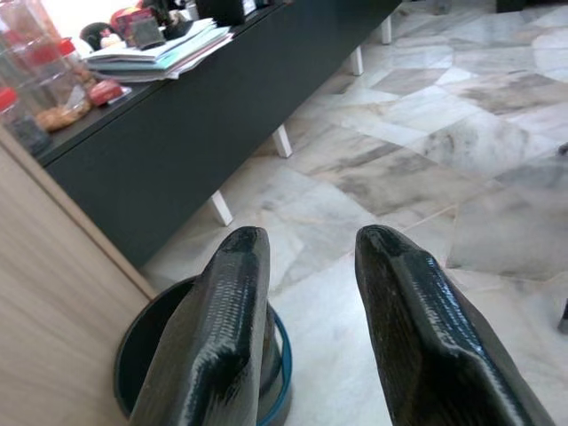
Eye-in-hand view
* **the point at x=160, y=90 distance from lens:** 30.9 inches
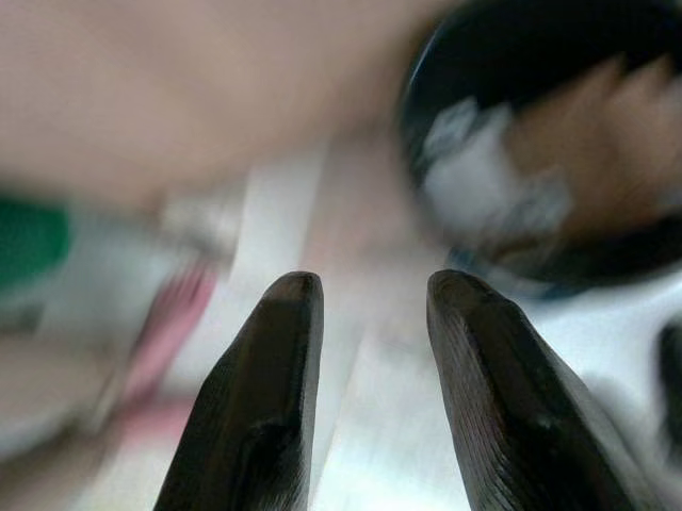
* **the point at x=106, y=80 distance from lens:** 13.3 inches
